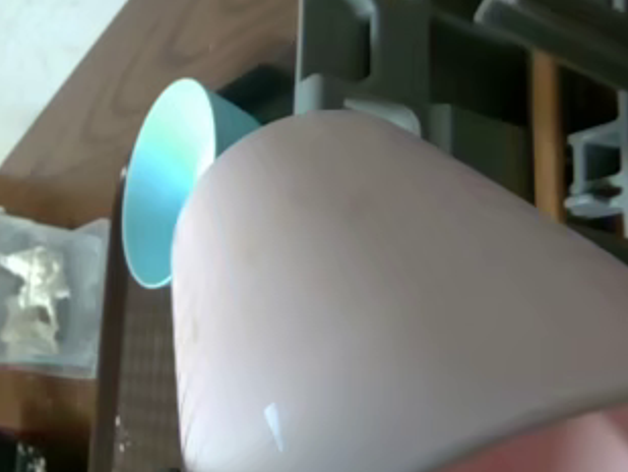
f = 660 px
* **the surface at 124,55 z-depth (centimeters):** 62
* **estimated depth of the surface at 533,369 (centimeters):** 7
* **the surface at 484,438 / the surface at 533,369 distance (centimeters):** 1
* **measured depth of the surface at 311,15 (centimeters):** 19
